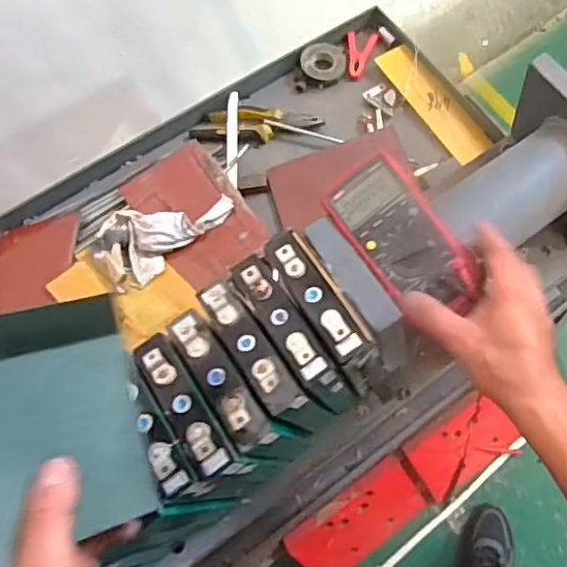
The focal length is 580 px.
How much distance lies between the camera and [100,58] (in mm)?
1346

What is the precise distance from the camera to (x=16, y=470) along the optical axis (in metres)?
0.404

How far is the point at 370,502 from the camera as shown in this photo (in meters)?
1.307

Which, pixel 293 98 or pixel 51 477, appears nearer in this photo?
pixel 51 477

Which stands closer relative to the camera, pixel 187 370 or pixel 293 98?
pixel 187 370

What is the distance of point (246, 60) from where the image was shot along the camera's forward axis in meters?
1.481

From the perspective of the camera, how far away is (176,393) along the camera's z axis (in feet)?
1.784

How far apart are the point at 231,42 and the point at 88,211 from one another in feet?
2.272

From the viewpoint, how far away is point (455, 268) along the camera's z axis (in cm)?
49.4

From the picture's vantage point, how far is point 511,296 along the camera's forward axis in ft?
1.441

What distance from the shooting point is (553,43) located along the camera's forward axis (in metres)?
1.663

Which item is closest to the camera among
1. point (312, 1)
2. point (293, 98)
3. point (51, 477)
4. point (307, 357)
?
point (51, 477)

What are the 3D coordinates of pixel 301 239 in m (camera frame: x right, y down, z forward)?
(0.023, -0.046, 0.561)

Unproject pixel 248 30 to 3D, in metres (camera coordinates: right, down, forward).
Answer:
(-0.077, -0.643, 1.434)

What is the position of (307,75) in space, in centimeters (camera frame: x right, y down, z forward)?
(4.7, -35.9, 95.9)

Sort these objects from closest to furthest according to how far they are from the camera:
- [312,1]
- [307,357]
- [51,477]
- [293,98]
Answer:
[51,477]
[307,357]
[293,98]
[312,1]

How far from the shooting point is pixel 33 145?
59.49 inches

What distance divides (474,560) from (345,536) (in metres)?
0.281

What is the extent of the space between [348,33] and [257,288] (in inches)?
25.51

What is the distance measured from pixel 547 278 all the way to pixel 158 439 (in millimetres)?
492

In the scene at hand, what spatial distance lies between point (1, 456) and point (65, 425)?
35 mm

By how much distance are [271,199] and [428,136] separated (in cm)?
27.1
